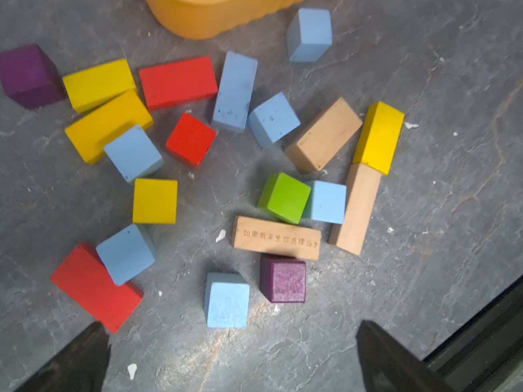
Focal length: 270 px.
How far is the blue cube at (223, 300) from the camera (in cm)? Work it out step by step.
Physical size ≈ 3.3 cm
Endpoints: (204, 299), (249, 302)
Size in the image = √((249 − 204)² + (302 − 299)²) = 45 px
Distance = focal length × physical size ÷ size in the image = 270 × 3.3 ÷ 45 = 19.8 cm
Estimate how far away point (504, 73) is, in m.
0.309
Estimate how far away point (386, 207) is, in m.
0.263
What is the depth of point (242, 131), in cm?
23.4
